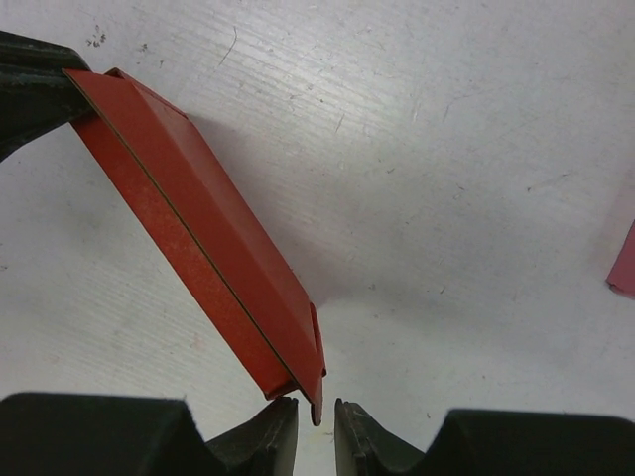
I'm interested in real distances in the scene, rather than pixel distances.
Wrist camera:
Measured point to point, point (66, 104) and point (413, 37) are 150 mm apart.
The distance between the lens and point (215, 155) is 207 mm.
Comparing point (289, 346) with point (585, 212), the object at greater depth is point (585, 212).
